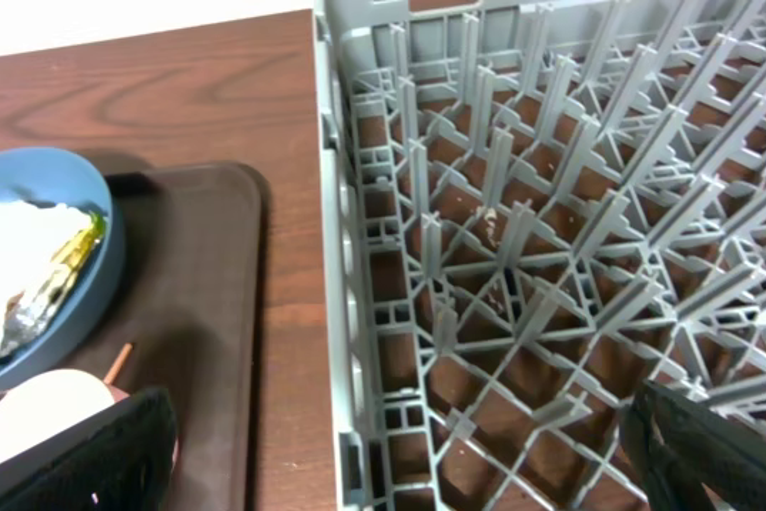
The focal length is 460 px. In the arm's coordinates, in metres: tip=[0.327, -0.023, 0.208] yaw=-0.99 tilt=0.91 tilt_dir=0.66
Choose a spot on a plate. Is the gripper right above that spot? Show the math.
Plate: pixel (26, 180)
Going straight down, the gripper lands at: (425, 472)
Error right in the picture: about -0.317 m
Error up in the picture: about 0.209 m
Picture right, in the arm's axes = (cos(yaw), sin(yaw)) = (cos(-0.99), sin(-0.99)) = (0.549, -0.836)
Picture up, in the arm's axes = (-sin(yaw), cos(yaw)) = (0.836, 0.549)
Move = error right * picture right + error up * picture up = -0.317 * (0.549, -0.836) + 0.209 * (0.836, 0.549) = (0.001, 0.380) m
New position = tip + move = (0.327, -0.023) + (0.001, 0.380) = (0.328, 0.357) m
Distance to move = sqrt(0.001^2 + 0.380^2) = 0.380 m
Lined up (within 0.02 m)? 0.380 >= 0.02, so no
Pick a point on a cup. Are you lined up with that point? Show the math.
Cup: pixel (26, 420)
Going straight down, the gripper lands at: (425, 472)
Error right in the picture: about -0.199 m
Error up in the picture: about 0.018 m
Picture right, in the arm's axes = (cos(yaw), sin(yaw)) = (cos(-0.99), sin(-0.99)) = (0.549, -0.836)
Picture up, in the arm's axes = (-sin(yaw), cos(yaw)) = (0.836, 0.549)
Move = error right * picture right + error up * picture up = -0.199 * (0.549, -0.836) + 0.018 * (0.836, 0.549) = (-0.094, 0.176) m
New position = tip + move = (0.327, -0.023) + (-0.094, 0.176) = (0.233, 0.153) m
Distance to move = sqrt((-0.094)^2 + 0.176^2) = 0.200 m
Lined up (within 0.02 m)? 0.200 >= 0.02, so no
